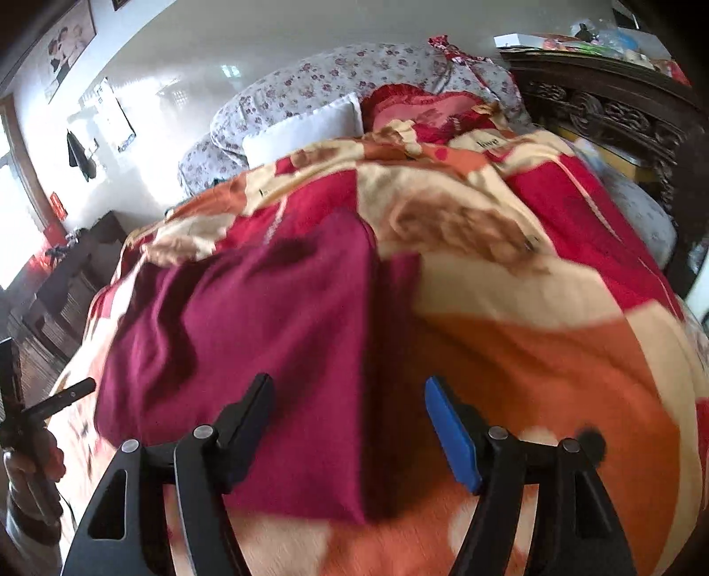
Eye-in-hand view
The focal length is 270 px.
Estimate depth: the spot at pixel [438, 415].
0.094 meters
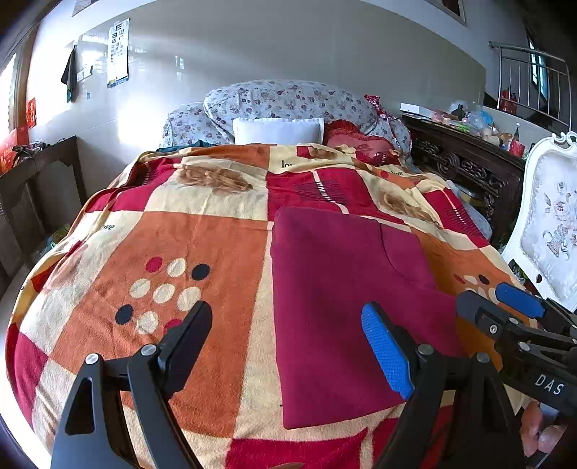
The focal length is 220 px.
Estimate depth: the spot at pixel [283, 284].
0.217 meters
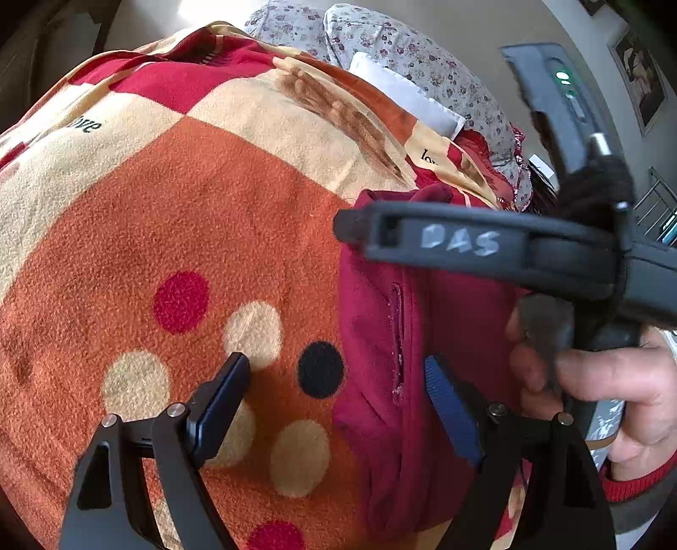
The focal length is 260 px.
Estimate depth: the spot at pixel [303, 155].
0.175 meters
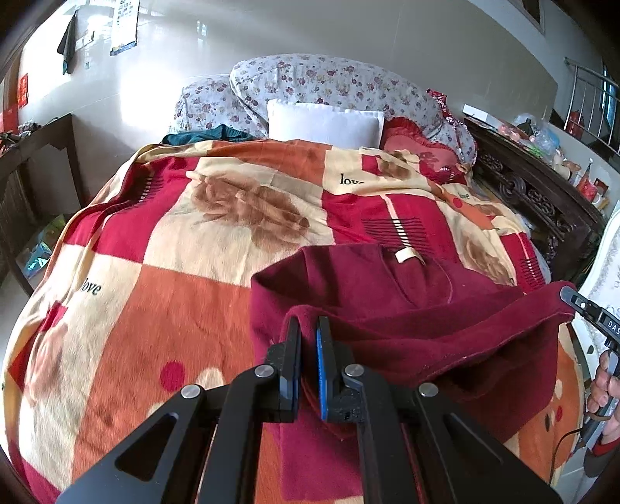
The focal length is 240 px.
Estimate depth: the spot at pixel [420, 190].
0.474 meters
